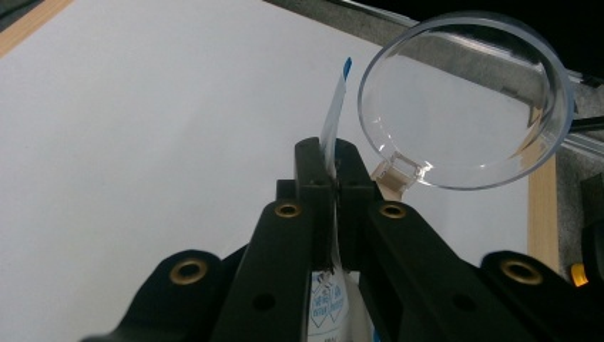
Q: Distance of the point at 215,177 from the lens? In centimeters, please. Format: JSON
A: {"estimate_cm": 25.9}
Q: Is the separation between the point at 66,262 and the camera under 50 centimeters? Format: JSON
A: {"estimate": true}
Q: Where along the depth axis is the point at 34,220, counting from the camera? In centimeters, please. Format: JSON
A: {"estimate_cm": 22.4}
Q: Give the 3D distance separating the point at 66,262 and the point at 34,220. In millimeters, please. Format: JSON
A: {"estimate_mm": 43}
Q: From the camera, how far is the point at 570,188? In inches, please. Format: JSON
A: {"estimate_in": 48.4}
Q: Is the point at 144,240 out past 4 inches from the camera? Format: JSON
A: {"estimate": true}
